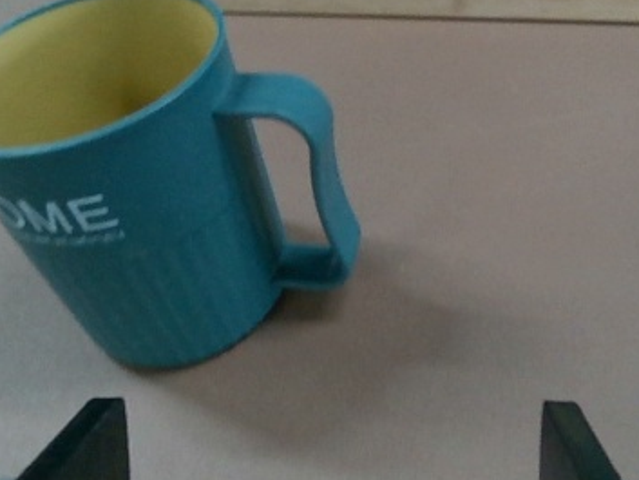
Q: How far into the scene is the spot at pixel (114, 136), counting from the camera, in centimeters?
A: around 16.8 centimeters
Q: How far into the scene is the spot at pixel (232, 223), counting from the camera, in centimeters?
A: around 20.8 centimeters
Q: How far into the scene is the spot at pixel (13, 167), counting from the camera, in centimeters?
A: around 17.2 centimeters
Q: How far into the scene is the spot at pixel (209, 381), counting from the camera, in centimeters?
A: around 23.2 centimeters
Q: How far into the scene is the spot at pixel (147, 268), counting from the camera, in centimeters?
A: around 20.1 centimeters
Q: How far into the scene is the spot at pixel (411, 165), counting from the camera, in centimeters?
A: around 28.0 centimeters
